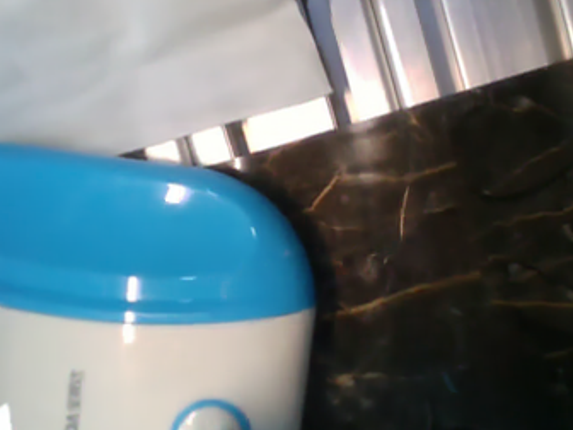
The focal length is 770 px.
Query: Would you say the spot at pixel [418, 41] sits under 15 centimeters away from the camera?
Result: No.
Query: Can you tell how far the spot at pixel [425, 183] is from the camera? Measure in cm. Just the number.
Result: 27.5
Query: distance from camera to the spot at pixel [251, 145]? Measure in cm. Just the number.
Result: 28.4
